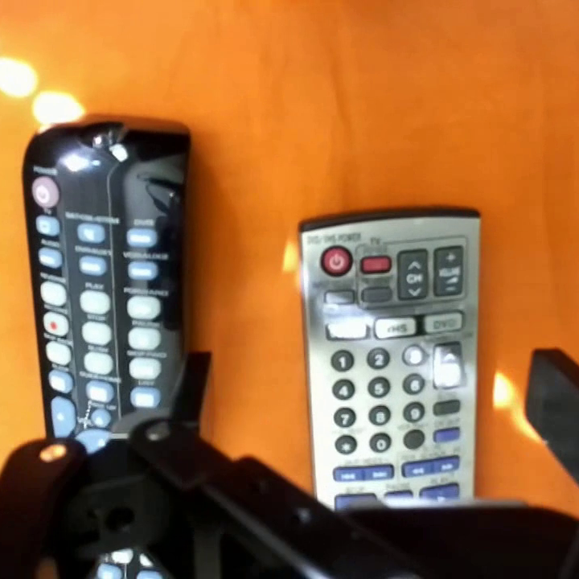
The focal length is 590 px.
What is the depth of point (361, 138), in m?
0.17
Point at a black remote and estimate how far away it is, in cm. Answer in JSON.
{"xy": [106, 266], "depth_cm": 16.3}
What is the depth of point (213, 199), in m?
0.18
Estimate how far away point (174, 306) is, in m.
0.17
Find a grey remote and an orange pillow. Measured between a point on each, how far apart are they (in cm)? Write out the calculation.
Grey remote: at (389, 338), depth ≈ 17.0 cm
Orange pillow: at (260, 145), depth ≈ 17.3 cm
Offset across the image ≈ 6.8 cm
Depth offset = 17.3 − 17.0 = 0.3 cm
Straight-line distance = √(offset across the image² + depth offset²) = √(6.8² + 0.3²) = 6.8 cm
